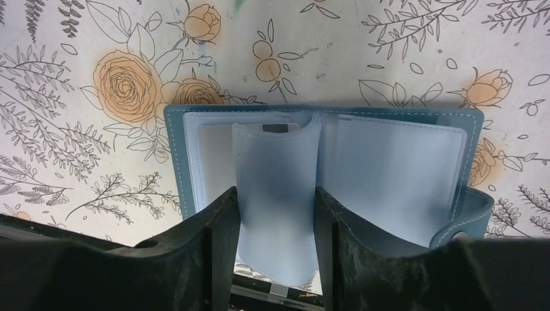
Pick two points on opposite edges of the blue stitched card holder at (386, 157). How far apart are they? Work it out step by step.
Real size ≈ 16.9 cm
Edges: (179, 195), (486, 195)
Size in the image = 486 − 179 = 307 px
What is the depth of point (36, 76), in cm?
15.8
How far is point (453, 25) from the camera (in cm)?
12.4
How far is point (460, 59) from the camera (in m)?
0.13
